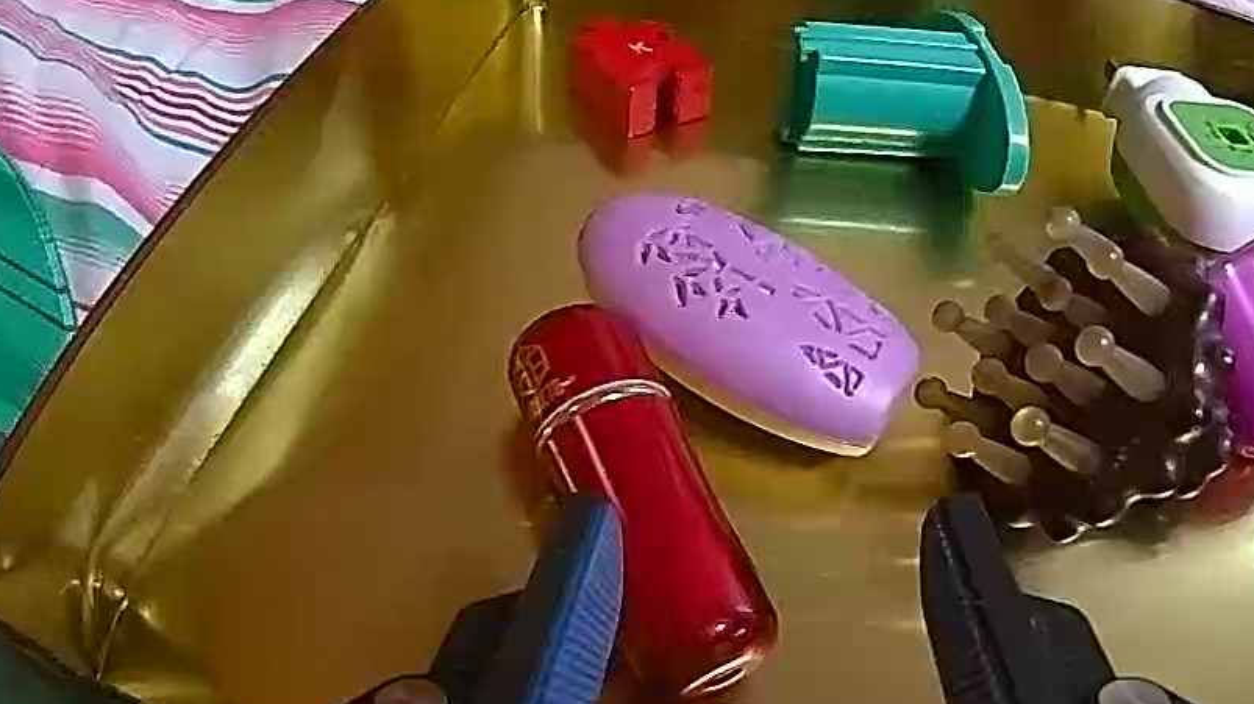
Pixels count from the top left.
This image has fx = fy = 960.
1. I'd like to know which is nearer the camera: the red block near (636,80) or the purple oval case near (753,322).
The purple oval case.
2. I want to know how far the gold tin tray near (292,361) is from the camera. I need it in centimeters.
18.6 centimeters.
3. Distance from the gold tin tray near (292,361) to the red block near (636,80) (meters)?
0.120 meters.
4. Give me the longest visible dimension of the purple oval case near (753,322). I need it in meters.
0.071 meters.
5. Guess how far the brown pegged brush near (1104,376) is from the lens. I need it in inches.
6.2 inches.
